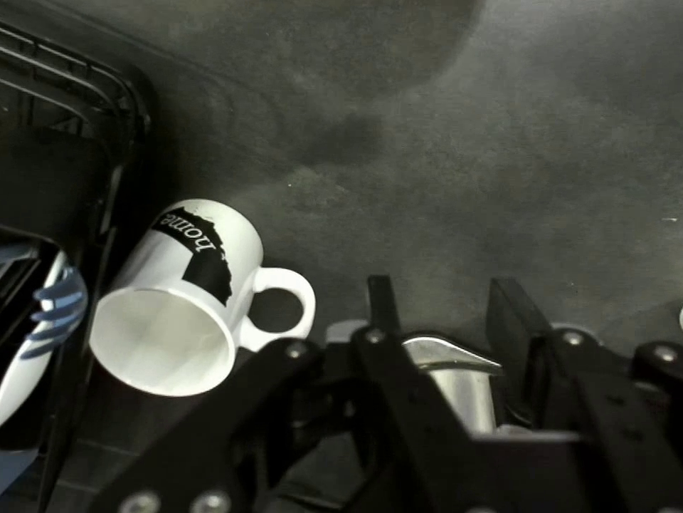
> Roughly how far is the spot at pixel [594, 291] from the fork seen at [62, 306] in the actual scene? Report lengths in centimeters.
Best guess: 35.6 cm.
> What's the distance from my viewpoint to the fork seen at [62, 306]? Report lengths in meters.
Around 0.231 m.
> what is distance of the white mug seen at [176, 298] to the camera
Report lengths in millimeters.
The depth is 296 mm.
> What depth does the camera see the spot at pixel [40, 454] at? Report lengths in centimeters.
Estimated at 42.9 cm.
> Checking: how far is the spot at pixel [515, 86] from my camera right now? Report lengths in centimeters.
31.7 cm.
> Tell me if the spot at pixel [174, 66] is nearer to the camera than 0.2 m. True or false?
false
